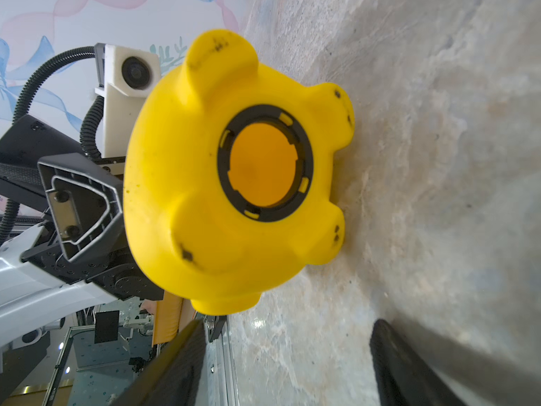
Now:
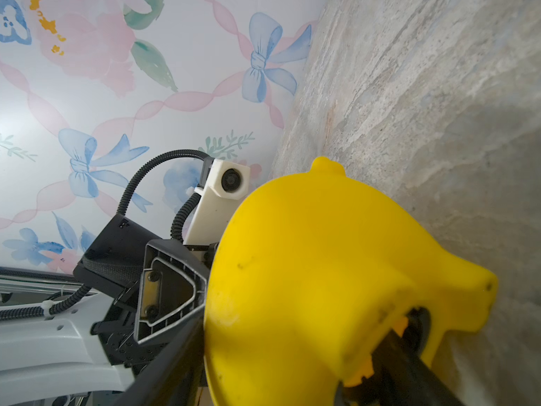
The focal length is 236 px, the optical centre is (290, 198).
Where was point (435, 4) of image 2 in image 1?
out of view
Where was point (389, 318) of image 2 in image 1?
moved
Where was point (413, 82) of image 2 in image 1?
out of view
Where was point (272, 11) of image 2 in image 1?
out of view
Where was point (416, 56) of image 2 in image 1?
out of view
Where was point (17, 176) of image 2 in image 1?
out of view
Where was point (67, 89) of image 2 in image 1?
out of view
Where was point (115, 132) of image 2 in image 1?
[31, 33]
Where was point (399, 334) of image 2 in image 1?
moved
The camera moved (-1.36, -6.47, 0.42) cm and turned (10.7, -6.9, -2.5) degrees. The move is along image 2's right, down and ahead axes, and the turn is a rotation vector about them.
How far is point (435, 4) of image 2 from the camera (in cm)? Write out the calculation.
In image 1: out of view, so can't triangulate
Depth by eye: about 14.9 cm
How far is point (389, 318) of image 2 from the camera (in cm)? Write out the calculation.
In image 1: it moved, so can't triangulate
Depth by eye: about 6.7 cm
